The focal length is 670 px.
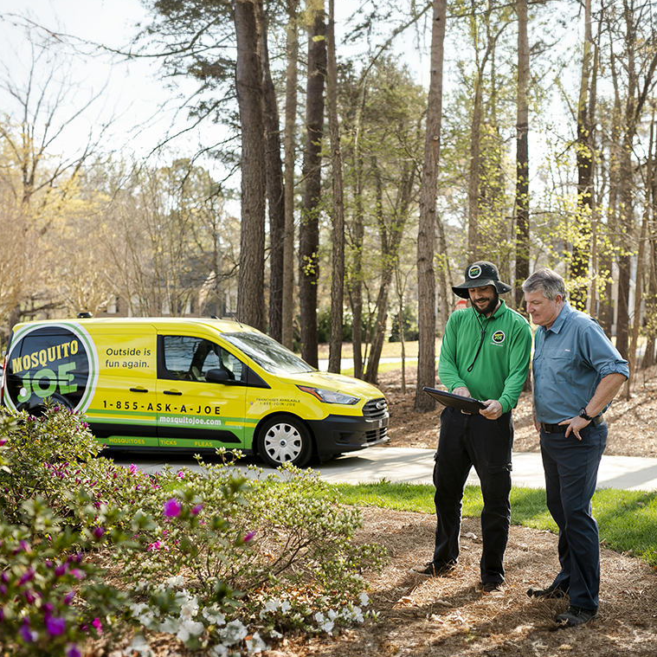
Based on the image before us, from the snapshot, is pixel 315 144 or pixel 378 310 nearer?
pixel 315 144

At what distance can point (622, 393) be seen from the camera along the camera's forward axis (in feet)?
43.8

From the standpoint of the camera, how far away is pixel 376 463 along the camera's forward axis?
885 centimetres

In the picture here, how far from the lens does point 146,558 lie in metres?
3.56

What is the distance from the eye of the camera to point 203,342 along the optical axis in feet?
28.8

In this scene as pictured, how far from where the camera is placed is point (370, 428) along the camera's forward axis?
850cm

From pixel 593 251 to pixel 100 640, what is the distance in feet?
37.9

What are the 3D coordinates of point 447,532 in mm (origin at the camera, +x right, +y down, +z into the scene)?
(804, 1384, 4510)

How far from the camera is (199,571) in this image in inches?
132

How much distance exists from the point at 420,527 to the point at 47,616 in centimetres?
390

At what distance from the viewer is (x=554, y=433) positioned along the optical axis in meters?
3.86

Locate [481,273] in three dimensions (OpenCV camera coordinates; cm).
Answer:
(99, -36, 428)

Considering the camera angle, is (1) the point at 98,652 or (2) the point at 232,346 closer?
(1) the point at 98,652

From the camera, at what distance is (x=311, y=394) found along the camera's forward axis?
27.5 ft

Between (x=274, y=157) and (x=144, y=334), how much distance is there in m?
9.66

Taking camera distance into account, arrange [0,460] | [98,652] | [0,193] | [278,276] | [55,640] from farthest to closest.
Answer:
[0,193]
[278,276]
[0,460]
[98,652]
[55,640]

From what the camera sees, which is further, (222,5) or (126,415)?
(222,5)

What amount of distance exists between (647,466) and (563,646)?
5.69 meters

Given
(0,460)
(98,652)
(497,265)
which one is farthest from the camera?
(497,265)

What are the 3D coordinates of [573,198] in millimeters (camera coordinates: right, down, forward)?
(4394, -2329, 11901)

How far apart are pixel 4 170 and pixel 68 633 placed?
33.7m

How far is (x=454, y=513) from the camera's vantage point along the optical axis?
4.47 m

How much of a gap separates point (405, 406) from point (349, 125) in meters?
7.52
